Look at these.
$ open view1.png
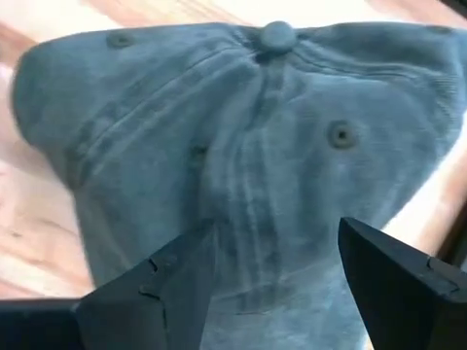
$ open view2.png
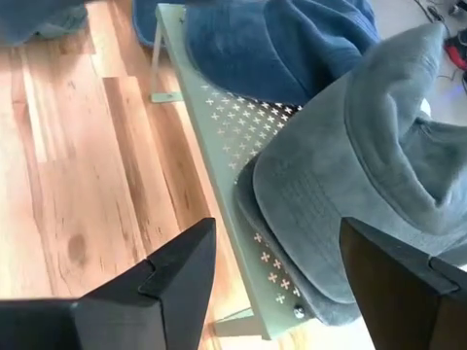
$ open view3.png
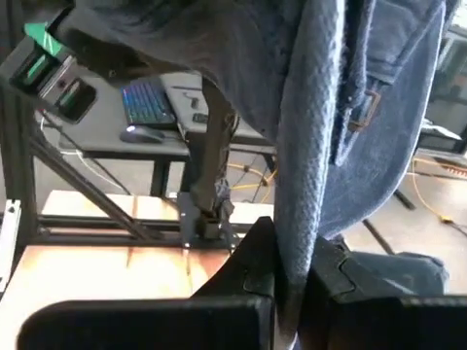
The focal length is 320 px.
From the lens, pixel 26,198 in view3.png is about 23.3 inches away.
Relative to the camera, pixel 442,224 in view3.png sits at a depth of 109.5 inches.
